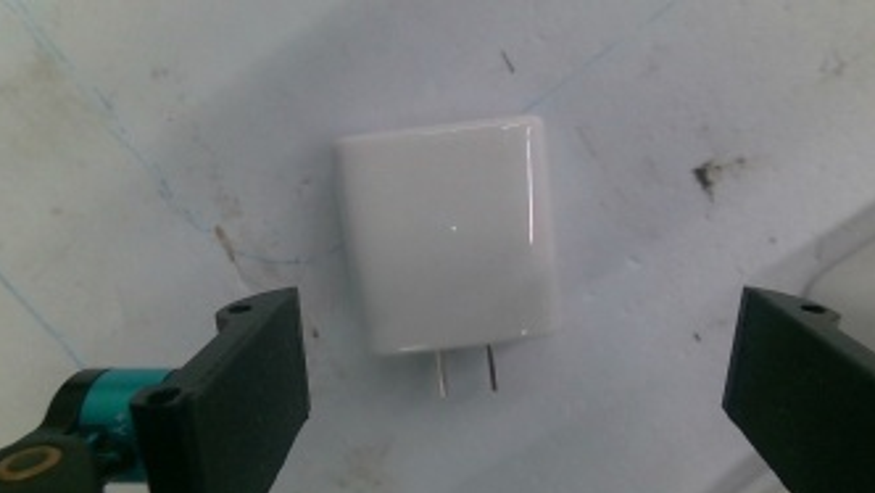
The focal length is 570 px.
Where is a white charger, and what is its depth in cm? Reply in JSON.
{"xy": [444, 185], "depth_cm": 12.0}
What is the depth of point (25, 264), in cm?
15.2
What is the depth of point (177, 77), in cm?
14.1
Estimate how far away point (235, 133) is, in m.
0.14
